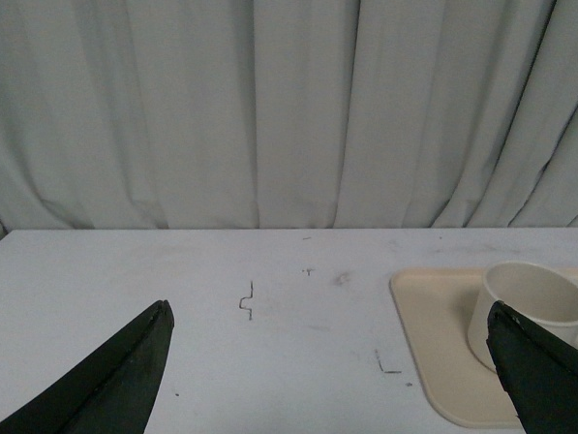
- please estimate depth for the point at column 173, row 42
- Roughly 438 mm.
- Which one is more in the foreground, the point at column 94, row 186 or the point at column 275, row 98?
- The point at column 275, row 98.
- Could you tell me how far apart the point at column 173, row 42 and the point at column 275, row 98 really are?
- Roughly 131 mm.
